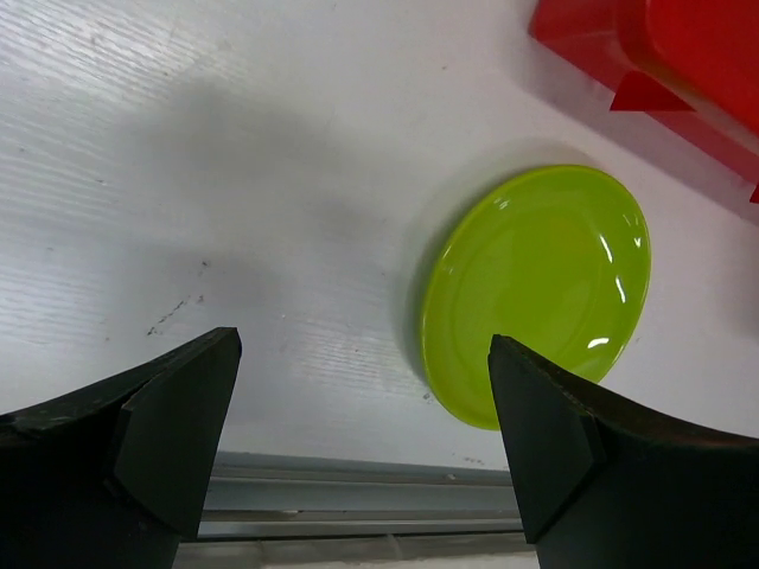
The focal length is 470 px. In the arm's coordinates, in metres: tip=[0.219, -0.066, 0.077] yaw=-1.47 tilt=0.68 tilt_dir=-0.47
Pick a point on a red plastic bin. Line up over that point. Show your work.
Red plastic bin: pixel (678, 59)
Where the gripper would land: (305, 280)
Gap right in the picture ≈ 0.106 m
Gap up in the picture ≈ 0.087 m
Picture right, in the arm's axes = (cos(yaw), sin(yaw)) = (cos(-1.47), sin(-1.47)) = (0.101, -0.995)
Picture up, in the arm's axes = (-sin(yaw), cos(yaw)) = (0.995, 0.101)
Move = gap right × picture right + gap up × picture up = 0.106 × (0.101, -0.995) + 0.087 × (0.995, 0.101) = (0.097, -0.097) m
Goal = tip + move = (0.219, -0.066) + (0.097, -0.097) = (0.316, -0.163) m
Length of the move = √(0.097² + (-0.097)²) = 0.137 m
Lined up before moving (within 0.02 m)? 0.137 ≥ 0.02, so no
